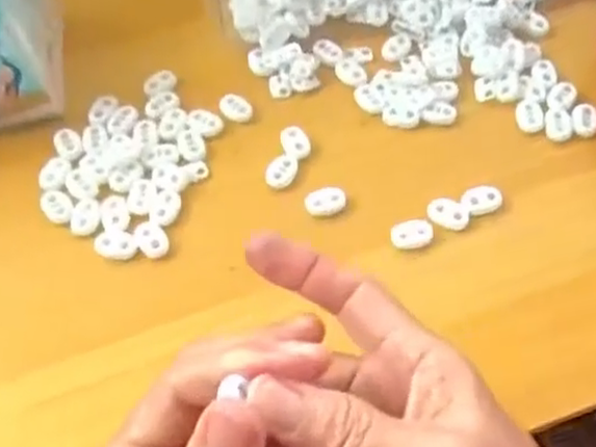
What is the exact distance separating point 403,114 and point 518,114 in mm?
70

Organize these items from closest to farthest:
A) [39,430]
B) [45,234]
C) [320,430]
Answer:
[320,430]
[39,430]
[45,234]

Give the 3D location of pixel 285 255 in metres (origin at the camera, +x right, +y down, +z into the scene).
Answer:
(-0.005, 0.012, 0.268)

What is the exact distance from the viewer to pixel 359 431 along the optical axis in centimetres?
21.6

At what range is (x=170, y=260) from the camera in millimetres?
389

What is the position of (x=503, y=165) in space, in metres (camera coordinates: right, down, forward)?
(0.120, -0.034, 0.414)

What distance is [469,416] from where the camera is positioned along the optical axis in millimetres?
221

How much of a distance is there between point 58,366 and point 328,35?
0.260 meters

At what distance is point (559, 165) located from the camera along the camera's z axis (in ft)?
1.351

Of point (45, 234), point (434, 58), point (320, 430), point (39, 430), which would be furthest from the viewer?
point (434, 58)

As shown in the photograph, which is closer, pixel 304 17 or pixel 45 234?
pixel 45 234

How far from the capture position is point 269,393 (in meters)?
0.224

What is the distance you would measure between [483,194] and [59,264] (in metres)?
0.236

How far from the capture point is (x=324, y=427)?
0.219 m

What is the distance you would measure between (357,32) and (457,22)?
6.4cm

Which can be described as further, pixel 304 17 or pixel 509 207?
pixel 304 17

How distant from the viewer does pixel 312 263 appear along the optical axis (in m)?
0.268

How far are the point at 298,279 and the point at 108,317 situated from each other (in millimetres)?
149

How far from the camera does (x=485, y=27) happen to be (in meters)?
0.447

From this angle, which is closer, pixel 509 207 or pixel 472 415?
pixel 472 415

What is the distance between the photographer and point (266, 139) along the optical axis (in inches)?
16.75

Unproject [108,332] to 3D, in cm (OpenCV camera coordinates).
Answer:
(-9.9, 5.7, 37.0)

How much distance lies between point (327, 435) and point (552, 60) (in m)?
0.330
